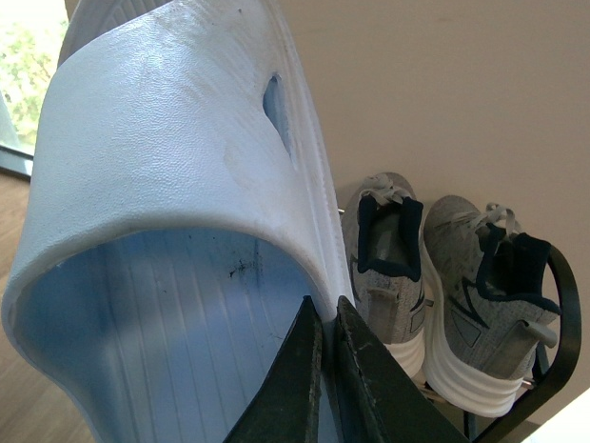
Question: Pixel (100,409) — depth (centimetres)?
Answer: roughly 12.9 cm

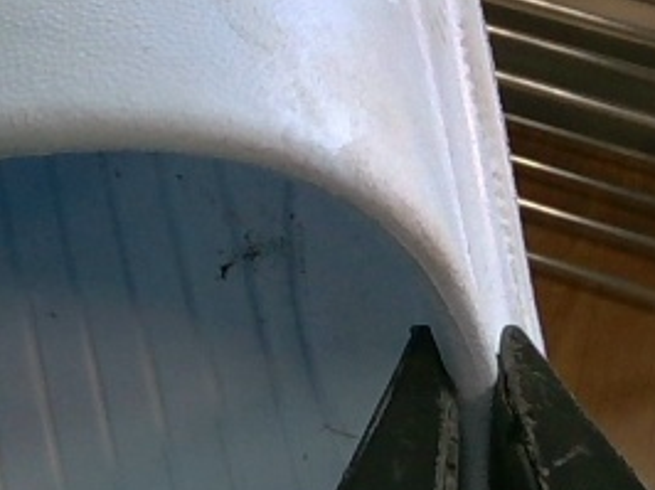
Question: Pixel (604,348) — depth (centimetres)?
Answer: roughly 76.8 cm

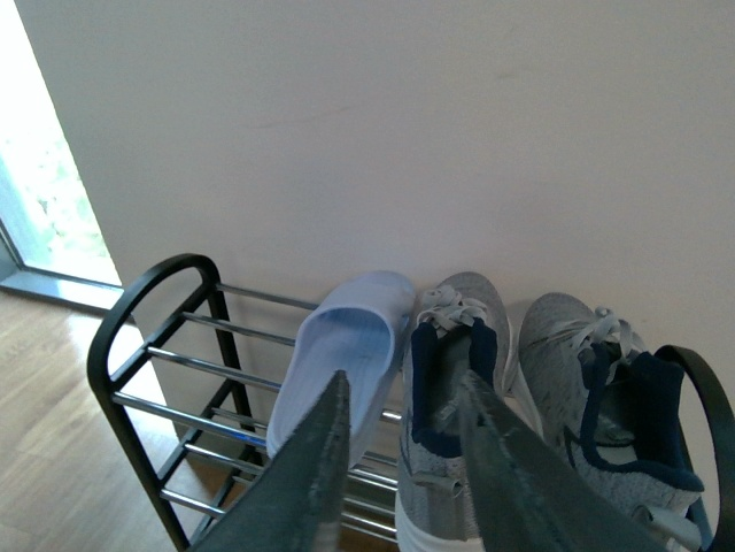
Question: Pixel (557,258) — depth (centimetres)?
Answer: roughly 42.3 cm

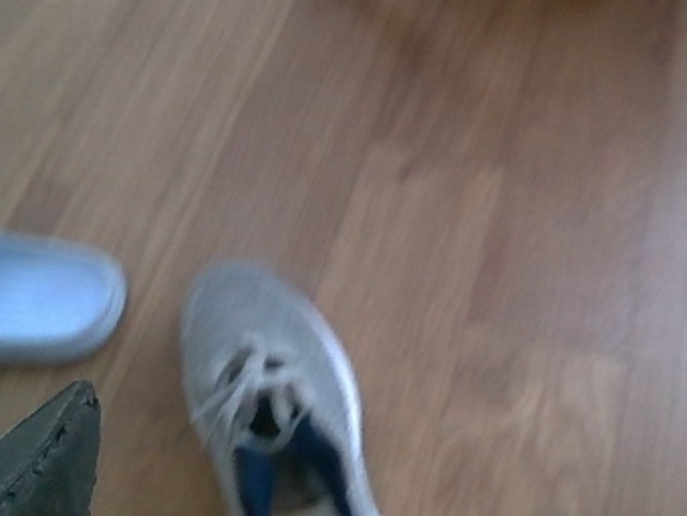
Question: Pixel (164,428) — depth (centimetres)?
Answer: roughly 53.4 cm

